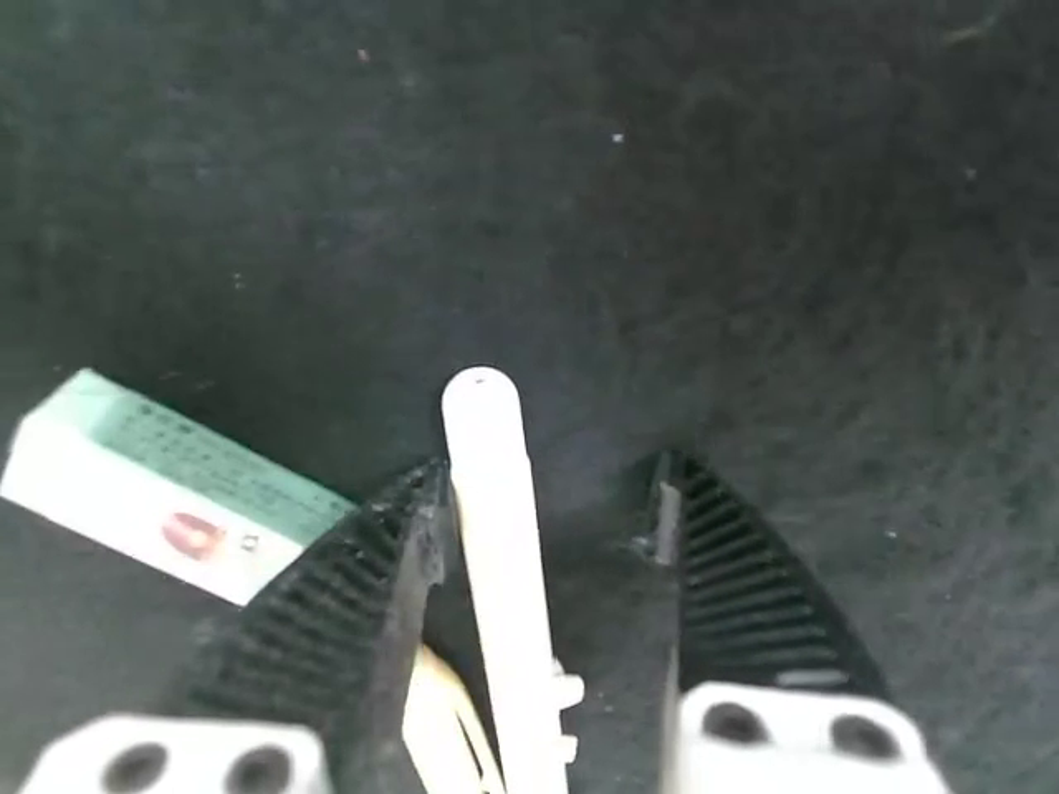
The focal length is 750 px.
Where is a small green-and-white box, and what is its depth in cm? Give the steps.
Pixel: (158, 472)
Edges: (141, 559), (204, 428)
Size in the image = √((204 - 141)² + (559 - 428)²) = 145 px
Actual size ≈ 2.2 cm
Distance from the camera = focal length × actual size / size in the image = 750 × 2.2 / 145 = 11.4 cm
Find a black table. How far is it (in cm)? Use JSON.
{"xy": [745, 199], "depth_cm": 10.4}
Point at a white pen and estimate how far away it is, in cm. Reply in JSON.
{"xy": [493, 548], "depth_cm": 12.6}
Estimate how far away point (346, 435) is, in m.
0.125
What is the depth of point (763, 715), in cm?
8.0
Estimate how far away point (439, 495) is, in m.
0.119
